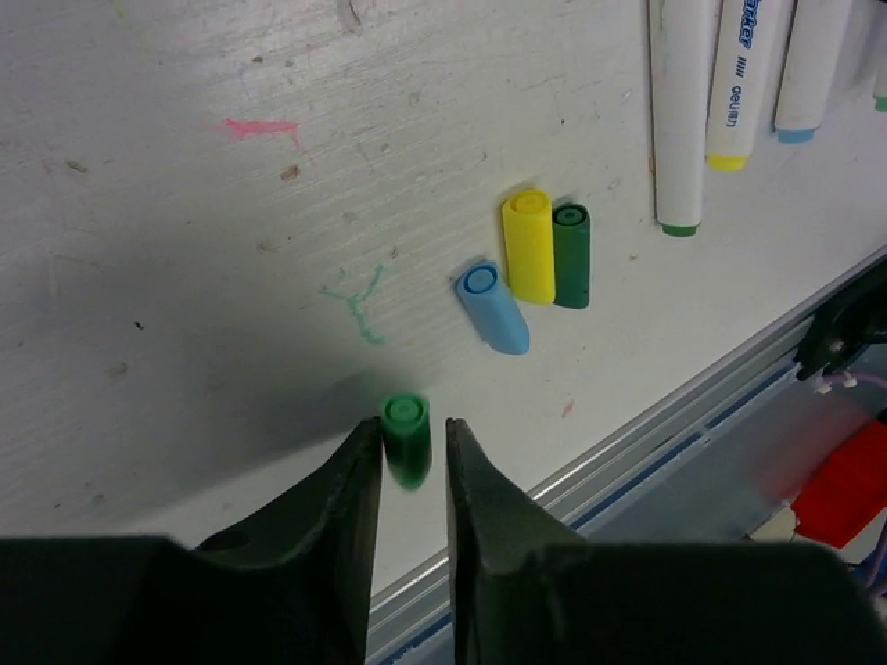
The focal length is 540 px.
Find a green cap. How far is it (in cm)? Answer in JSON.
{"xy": [405, 412], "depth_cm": 13.9}
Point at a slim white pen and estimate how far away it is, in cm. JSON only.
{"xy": [682, 24], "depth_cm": 12.2}
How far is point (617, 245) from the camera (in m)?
0.173
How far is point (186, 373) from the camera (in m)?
0.113
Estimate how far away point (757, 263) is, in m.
0.243
